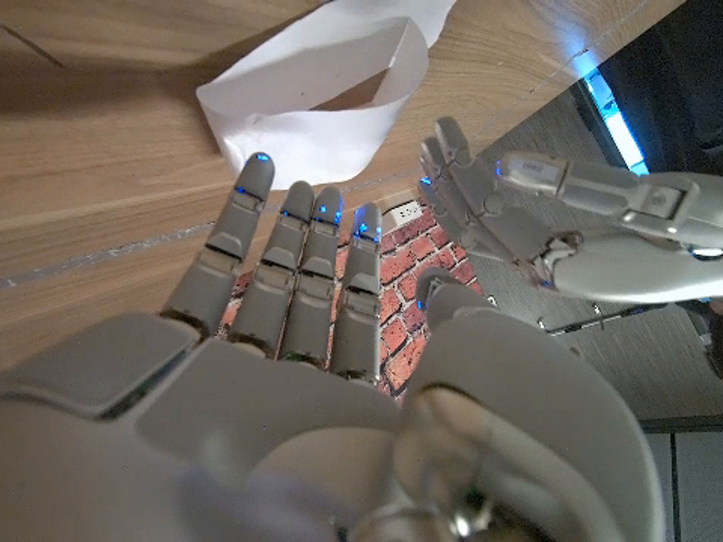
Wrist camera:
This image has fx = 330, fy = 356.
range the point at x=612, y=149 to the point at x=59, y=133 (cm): 218
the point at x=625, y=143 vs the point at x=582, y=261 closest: point at x=582, y=261
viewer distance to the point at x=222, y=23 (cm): 15
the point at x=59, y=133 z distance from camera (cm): 15
